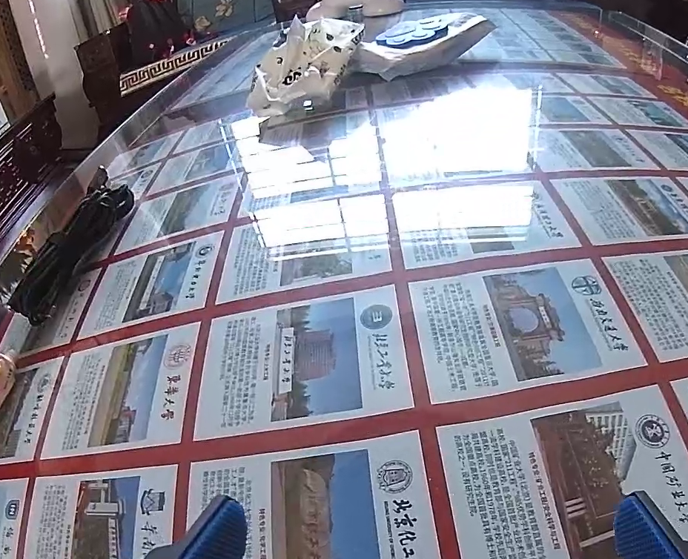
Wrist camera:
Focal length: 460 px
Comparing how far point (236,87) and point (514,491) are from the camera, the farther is point (236,87).
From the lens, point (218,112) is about 0.521 m away.
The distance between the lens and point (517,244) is 0.237 m.
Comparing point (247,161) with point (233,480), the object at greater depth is point (247,161).
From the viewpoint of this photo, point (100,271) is 0.310 m away.
